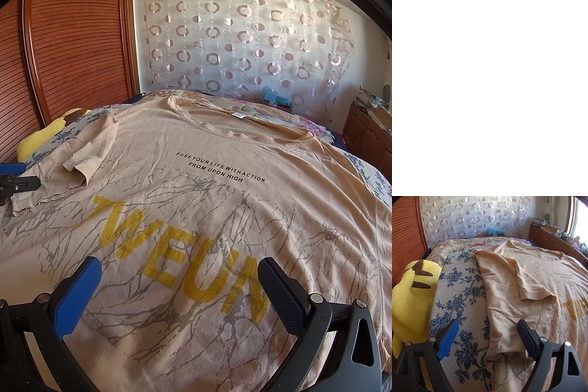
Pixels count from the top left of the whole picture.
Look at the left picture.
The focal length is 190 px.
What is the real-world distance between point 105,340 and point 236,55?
207.3cm

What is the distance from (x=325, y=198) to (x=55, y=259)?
27.9 cm

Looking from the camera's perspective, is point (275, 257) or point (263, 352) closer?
point (263, 352)

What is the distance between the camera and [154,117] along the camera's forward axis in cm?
30.1

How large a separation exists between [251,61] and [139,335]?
6.738ft

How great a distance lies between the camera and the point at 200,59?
5.128 feet

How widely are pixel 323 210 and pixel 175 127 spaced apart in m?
0.23

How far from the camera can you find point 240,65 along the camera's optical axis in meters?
1.50

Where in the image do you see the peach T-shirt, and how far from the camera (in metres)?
(211, 193), 0.177 metres

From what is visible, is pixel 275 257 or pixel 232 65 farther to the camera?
pixel 232 65

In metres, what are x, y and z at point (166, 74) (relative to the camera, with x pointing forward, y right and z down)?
(1.761, -0.296, -1.378)

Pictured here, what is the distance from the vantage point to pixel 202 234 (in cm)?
14.6

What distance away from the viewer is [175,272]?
0.12 meters

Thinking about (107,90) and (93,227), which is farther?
(107,90)

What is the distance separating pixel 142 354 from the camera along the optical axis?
0.08 m

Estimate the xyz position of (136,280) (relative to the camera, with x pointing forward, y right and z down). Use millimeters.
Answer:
(116, -41, 59)

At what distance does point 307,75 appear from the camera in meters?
1.31

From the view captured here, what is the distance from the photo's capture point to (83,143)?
0.807 ft
